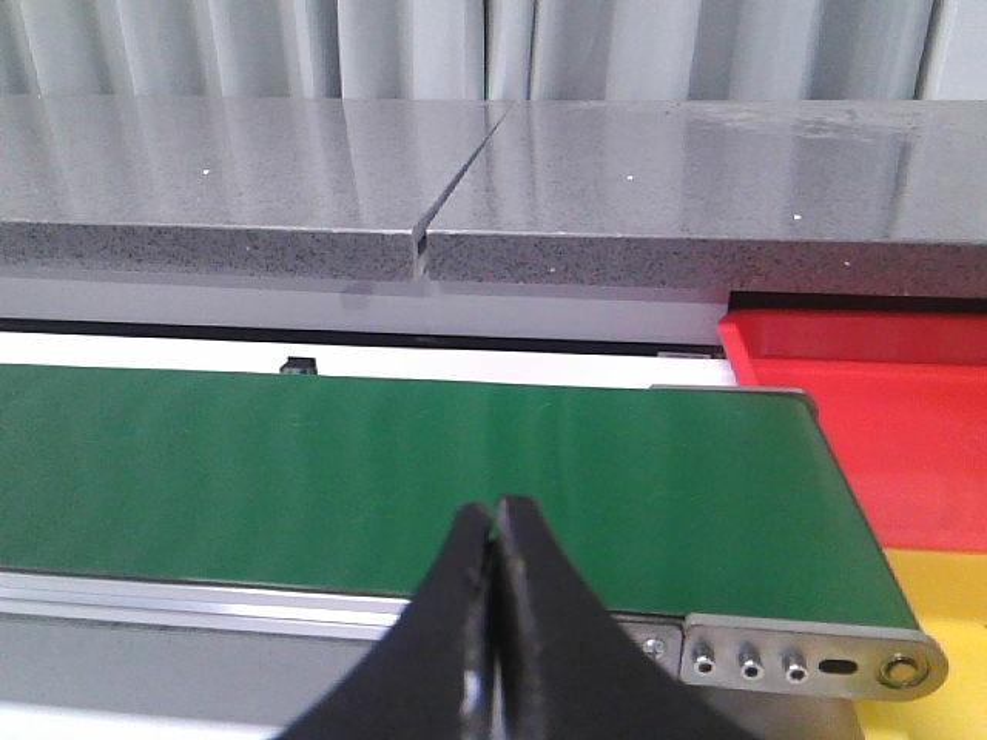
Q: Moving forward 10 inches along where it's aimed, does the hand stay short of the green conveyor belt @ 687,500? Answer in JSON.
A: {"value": false}
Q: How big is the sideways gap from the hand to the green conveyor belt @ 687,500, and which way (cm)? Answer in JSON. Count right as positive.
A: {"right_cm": 7.4}
